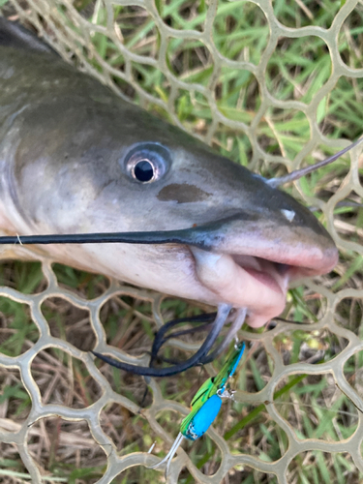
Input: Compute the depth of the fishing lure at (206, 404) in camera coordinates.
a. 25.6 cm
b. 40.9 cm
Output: a.
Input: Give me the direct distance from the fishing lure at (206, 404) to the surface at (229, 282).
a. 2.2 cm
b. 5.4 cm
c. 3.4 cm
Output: b.
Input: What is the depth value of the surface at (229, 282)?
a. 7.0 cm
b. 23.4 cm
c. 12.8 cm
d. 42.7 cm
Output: b.
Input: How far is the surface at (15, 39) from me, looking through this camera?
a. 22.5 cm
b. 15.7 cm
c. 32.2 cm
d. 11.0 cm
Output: c.
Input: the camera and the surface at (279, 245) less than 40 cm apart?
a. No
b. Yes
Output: b.
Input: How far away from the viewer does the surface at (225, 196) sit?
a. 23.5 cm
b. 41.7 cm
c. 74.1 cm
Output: a.
